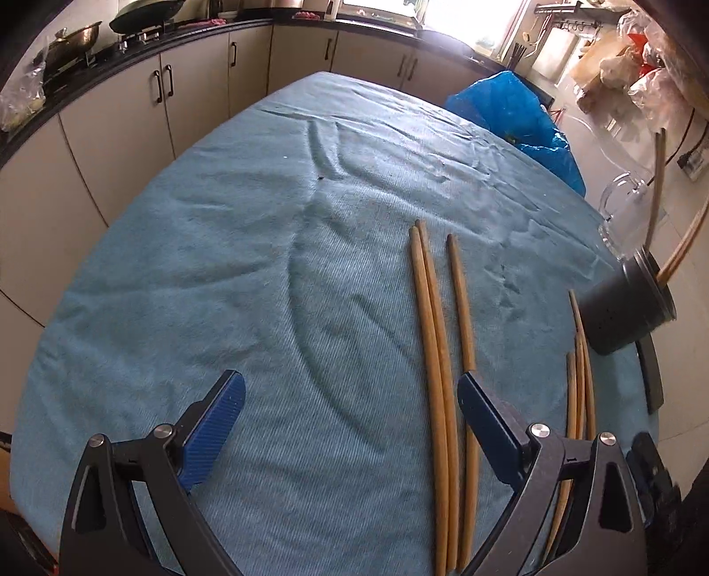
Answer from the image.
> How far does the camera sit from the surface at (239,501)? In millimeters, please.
93 millimeters
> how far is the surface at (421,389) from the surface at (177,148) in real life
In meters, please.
1.157 meters
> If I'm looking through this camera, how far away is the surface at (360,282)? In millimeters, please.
167 millimeters
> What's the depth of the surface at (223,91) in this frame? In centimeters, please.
84.7 centimeters
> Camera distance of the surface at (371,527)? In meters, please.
0.099 meters
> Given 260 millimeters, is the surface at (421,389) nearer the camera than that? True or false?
True
